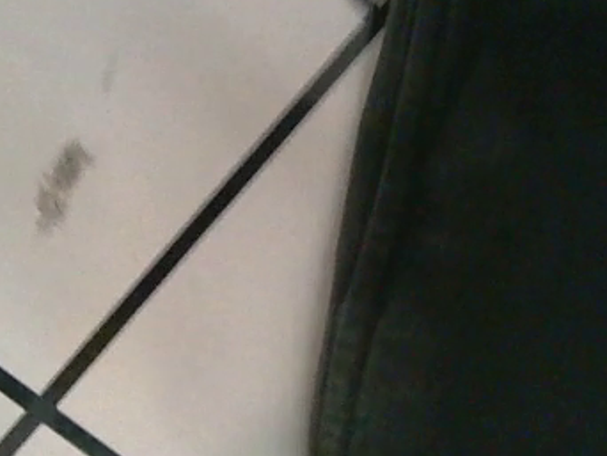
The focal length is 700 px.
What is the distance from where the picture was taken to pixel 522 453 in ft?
0.463

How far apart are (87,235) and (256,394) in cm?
4.6

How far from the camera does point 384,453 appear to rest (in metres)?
0.137

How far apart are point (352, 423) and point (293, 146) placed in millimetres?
55

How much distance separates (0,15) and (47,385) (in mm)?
68

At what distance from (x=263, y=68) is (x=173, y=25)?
0.060ft

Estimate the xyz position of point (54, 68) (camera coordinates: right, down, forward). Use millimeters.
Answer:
(-45, -29, 127)

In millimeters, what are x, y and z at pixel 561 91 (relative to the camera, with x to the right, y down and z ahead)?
(49, -26, 137)

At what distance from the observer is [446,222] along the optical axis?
0.444 ft

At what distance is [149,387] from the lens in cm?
13.5

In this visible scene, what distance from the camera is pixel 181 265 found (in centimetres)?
13.4

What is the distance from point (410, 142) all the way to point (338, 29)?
1.02 inches

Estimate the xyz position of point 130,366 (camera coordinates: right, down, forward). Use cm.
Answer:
(-3.4, 2.7, 13.4)

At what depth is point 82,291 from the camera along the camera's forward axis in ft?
0.431

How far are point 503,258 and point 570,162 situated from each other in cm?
2.3

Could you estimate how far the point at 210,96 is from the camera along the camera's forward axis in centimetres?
13.3

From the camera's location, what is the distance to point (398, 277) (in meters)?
0.135

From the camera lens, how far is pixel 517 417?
0.141 meters
